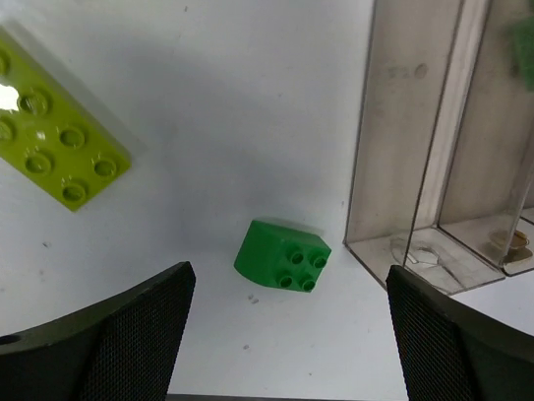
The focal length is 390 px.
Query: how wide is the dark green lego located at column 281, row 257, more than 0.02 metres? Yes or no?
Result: yes
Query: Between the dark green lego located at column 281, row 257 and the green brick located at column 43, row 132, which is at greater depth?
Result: dark green lego
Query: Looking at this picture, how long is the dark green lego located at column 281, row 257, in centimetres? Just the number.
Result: 5
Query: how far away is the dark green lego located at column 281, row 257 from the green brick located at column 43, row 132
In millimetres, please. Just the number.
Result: 123
